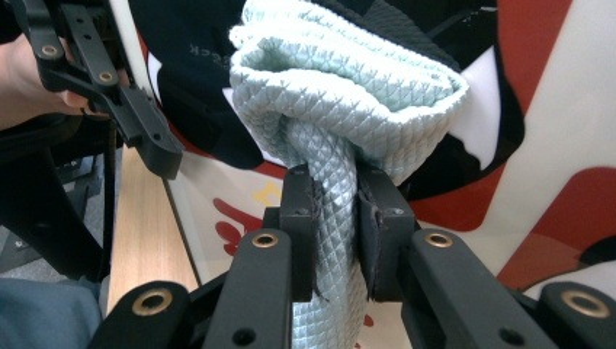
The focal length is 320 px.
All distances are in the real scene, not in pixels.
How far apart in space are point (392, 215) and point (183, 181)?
0.406 ft

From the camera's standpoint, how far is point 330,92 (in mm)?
73

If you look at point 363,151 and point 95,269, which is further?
point 95,269

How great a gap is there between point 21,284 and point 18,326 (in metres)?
0.046

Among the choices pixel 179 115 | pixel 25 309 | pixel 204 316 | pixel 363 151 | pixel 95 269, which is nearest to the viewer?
pixel 204 316

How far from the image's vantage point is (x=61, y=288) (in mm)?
286

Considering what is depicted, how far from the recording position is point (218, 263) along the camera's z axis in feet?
0.621

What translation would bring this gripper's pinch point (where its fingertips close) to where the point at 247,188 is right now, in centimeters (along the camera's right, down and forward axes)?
(-3.5, 0.0, 2.8)

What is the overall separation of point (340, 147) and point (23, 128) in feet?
1.090

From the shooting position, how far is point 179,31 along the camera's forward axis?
0.115 meters

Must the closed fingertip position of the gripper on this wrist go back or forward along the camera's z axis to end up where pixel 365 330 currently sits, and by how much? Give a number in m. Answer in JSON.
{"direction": "forward", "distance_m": 0.038}

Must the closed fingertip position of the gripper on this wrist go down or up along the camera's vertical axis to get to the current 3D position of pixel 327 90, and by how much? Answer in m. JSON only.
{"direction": "up", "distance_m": 0.026}

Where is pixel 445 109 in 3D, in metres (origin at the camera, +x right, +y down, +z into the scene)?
(0.029, -0.014, 0.067)

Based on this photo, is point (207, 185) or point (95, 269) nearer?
point (207, 185)

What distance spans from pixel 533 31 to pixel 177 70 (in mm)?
116

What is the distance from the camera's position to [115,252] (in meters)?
0.301

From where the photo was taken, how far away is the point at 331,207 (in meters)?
0.083

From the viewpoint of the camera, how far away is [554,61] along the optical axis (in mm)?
69

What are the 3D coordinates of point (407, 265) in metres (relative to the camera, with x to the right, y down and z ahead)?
(0.022, 0.020, 0.069)

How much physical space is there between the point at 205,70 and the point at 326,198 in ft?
0.234

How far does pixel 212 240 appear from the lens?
0.179 meters

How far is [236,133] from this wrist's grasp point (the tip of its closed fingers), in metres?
0.046

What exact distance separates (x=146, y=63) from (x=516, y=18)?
0.426 feet

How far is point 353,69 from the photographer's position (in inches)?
2.89

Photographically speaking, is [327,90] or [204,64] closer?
[327,90]

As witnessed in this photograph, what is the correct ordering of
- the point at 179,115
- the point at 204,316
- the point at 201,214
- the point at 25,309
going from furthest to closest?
the point at 25,309
the point at 201,214
the point at 179,115
the point at 204,316

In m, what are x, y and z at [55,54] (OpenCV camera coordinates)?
(-0.104, -0.049, 0.129)
